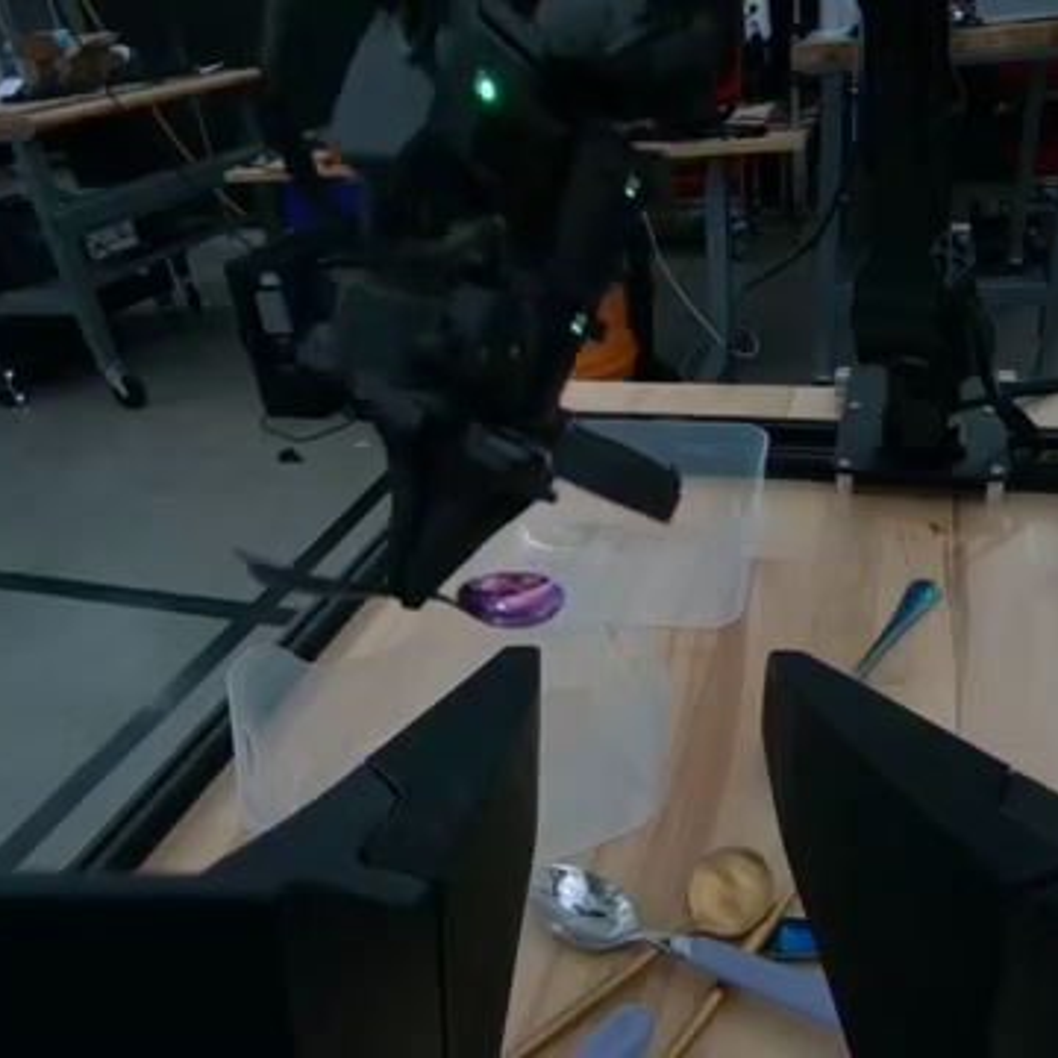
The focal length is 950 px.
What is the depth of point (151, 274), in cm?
407.0
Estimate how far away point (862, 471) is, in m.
0.726
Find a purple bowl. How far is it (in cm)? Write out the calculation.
Location: (512, 601)
Edges: (454, 599), (562, 599)
Span in pixels = 562 - 454 = 108 px
True span ≈ 5.4 cm
Distance from the camera = focal length × true span / span in pixels = 950 × 5.4 / 108 = 47.5 cm
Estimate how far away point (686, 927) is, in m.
0.418
